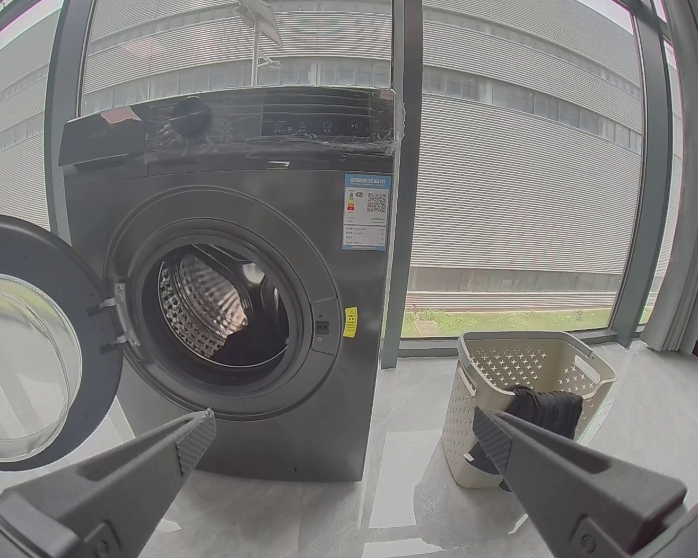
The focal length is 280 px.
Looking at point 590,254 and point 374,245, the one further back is point 590,254.
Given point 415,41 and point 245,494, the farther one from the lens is point 415,41.
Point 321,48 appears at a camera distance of 83 centimetres.
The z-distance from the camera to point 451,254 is 110 centimetres.
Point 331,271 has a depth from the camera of 42 centimetres.
